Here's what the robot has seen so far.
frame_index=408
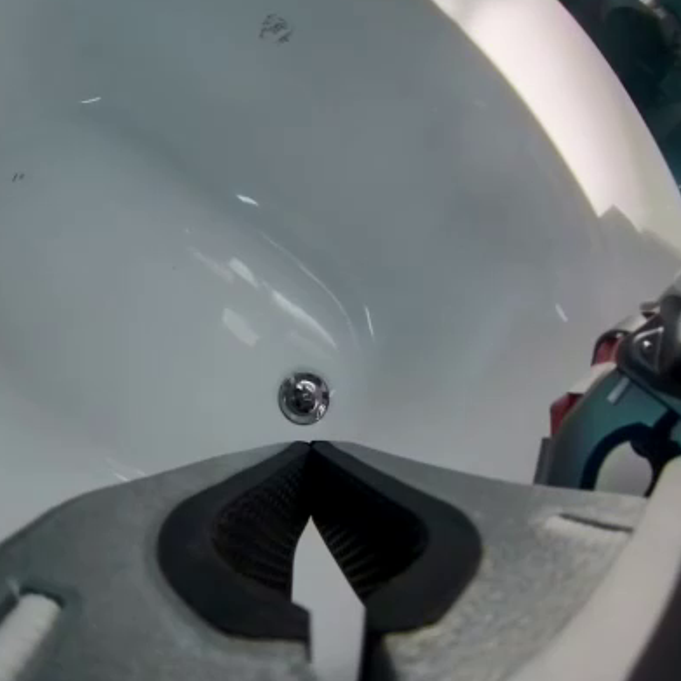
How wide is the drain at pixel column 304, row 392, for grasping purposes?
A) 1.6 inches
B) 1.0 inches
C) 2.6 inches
C
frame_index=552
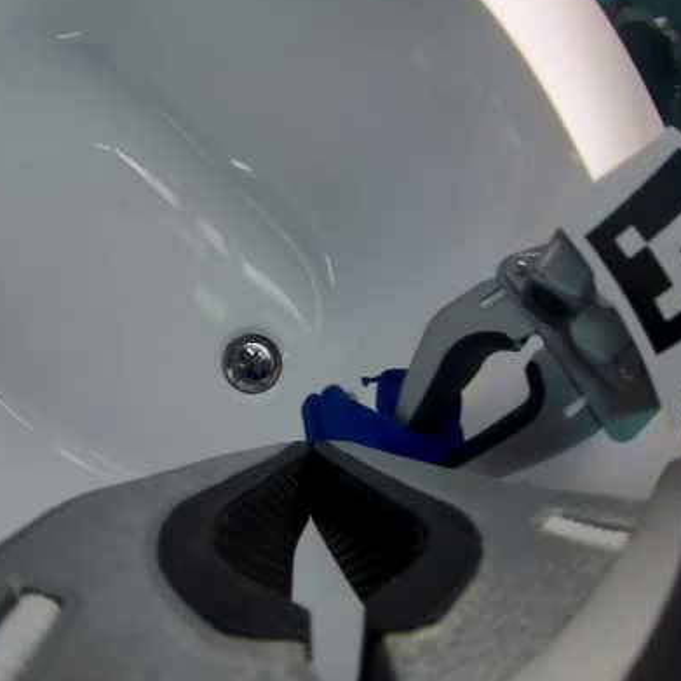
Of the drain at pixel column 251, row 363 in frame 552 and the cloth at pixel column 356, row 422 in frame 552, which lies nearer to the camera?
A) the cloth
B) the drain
A
